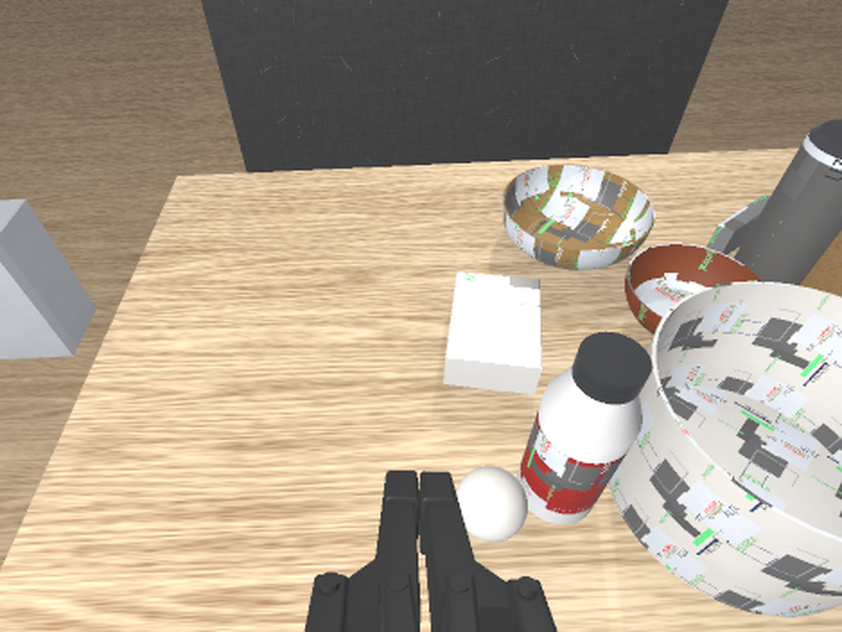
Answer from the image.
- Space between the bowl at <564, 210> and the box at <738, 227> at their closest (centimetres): 5.4
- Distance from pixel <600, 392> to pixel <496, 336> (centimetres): 13.8
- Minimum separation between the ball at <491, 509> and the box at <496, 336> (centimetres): 7.0
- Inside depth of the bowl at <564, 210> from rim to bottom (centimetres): 3.9
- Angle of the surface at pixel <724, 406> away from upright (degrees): 90
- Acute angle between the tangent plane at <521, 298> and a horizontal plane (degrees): 0
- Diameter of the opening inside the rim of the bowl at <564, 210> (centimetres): 12.0
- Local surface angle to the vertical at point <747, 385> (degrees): 3
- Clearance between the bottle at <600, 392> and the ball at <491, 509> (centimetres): 0.4
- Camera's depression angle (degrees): 47
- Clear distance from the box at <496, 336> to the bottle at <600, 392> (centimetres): 4.3
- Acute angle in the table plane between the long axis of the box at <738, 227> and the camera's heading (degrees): 51
